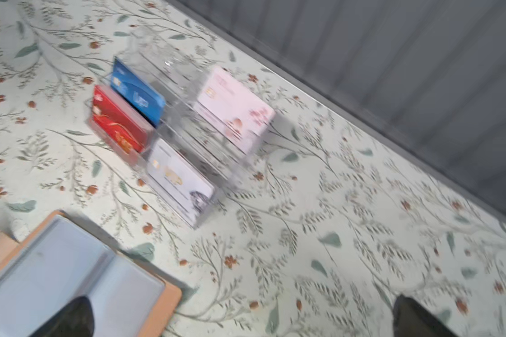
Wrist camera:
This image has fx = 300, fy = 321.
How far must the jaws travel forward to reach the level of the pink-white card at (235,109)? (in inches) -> 10.0 inches more.
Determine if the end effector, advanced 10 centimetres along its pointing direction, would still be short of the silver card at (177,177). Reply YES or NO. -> YES
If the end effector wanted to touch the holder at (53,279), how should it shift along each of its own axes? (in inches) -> Move 6.6 inches left, 5.4 inches down and 5.1 inches forward.
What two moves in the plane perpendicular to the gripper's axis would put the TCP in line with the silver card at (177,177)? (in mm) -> Move 72 millimetres left and 100 millimetres down.
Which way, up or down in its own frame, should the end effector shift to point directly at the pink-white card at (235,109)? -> Move the gripper down.
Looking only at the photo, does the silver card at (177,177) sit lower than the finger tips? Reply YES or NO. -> NO.
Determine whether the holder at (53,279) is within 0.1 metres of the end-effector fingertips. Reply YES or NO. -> NO
